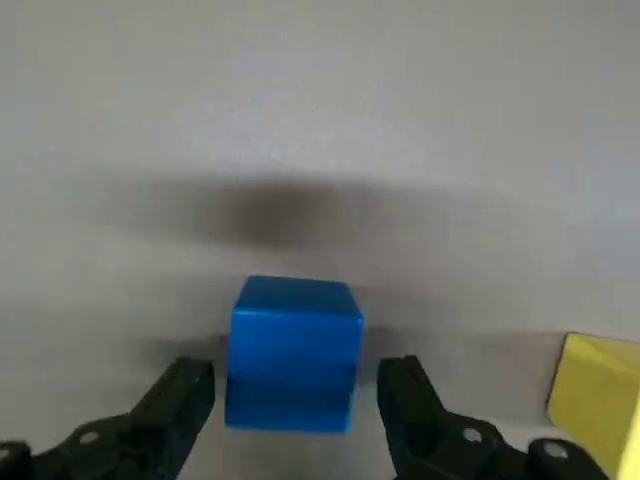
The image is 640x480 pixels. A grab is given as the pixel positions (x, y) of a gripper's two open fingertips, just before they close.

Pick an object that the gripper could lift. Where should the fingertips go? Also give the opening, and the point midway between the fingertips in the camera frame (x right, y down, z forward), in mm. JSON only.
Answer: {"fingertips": [[212, 333], [370, 346]], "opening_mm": 71, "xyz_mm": [-14, 43, 172]}

